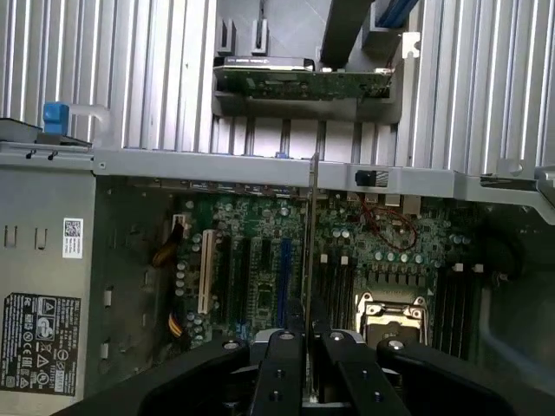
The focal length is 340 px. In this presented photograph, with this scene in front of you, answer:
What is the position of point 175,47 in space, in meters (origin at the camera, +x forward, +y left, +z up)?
(0.378, 0.113, 0.184)

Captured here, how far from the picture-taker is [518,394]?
76 mm

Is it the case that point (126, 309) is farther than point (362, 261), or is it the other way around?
point (362, 261)

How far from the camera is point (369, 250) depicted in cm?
35.7

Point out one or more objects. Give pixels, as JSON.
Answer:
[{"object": "ram", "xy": [312, 217]}]

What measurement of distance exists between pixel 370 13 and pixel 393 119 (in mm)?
107

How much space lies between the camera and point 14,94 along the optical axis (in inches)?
14.98

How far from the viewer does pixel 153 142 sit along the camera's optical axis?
379 mm

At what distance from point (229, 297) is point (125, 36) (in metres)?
0.311

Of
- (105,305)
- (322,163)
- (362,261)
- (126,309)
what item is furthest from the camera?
(362,261)

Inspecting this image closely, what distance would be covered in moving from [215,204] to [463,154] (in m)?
0.274

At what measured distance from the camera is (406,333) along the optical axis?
0.354 metres

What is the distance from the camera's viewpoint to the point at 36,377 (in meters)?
0.218

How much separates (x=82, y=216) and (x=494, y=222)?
0.364 meters

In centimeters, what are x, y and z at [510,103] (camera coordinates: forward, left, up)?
(37.0, -25.6, 11.9)

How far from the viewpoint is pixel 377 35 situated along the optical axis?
13.20 inches

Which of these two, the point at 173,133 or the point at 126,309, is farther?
the point at 173,133

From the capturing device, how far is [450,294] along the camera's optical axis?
35.3 cm
